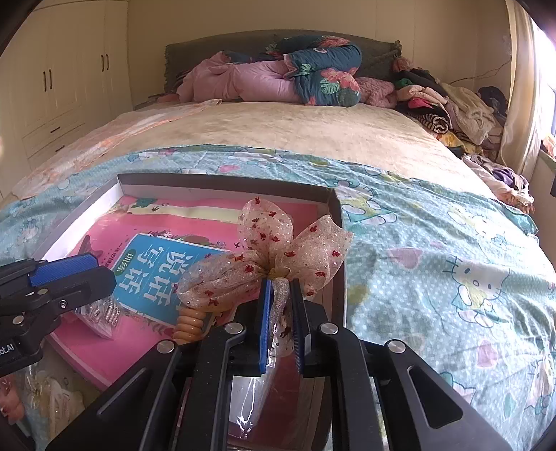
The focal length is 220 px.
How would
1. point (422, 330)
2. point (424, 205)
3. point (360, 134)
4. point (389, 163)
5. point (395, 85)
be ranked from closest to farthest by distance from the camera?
point (422, 330), point (424, 205), point (389, 163), point (360, 134), point (395, 85)

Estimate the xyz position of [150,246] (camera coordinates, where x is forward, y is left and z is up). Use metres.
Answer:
(0.193, 0.127, -0.020)

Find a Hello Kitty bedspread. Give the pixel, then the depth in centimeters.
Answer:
[443,254], 17.1 centimeters

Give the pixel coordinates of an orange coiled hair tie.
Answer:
(189,324)

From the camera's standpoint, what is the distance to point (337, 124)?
61.9 cm

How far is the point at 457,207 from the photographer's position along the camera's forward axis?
0.276m

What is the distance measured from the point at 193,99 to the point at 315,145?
1.195 meters

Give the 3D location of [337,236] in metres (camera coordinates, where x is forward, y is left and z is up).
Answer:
(0.135, -0.037, -0.007)

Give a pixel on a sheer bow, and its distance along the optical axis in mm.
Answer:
(274, 254), 140 mm

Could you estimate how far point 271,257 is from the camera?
0.140 m

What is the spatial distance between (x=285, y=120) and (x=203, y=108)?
0.540m

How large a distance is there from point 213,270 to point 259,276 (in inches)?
1.19

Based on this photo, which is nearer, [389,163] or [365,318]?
[365,318]

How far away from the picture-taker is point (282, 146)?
0.424m

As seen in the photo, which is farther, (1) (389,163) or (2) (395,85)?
(2) (395,85)

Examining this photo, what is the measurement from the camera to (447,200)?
0.289m

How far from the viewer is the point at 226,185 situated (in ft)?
0.796

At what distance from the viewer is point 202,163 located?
13.94 inches

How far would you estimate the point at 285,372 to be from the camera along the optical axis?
0.115 metres

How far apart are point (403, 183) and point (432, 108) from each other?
1251 millimetres
